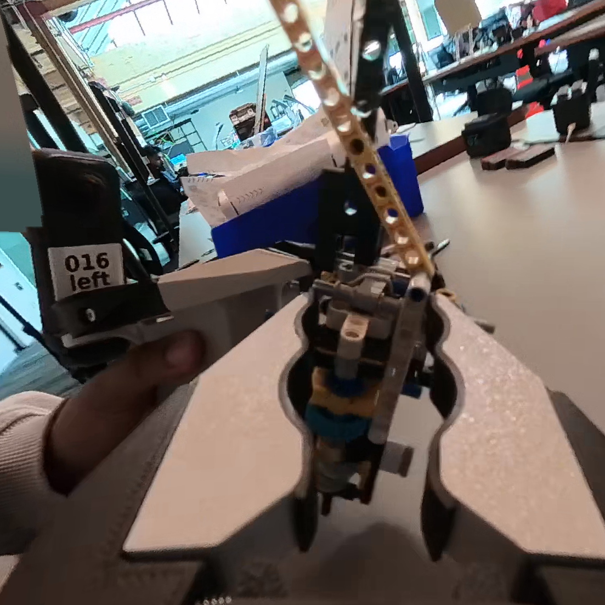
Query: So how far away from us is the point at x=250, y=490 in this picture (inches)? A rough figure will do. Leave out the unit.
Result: 3
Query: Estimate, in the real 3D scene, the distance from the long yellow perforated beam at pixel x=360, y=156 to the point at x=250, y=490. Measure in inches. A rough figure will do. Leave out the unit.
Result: 4
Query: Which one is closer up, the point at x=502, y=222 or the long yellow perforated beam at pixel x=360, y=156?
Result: long yellow perforated beam at pixel x=360, y=156
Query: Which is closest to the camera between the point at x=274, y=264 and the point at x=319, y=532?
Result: point at x=274, y=264
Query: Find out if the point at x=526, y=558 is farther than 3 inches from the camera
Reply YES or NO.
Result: NO.
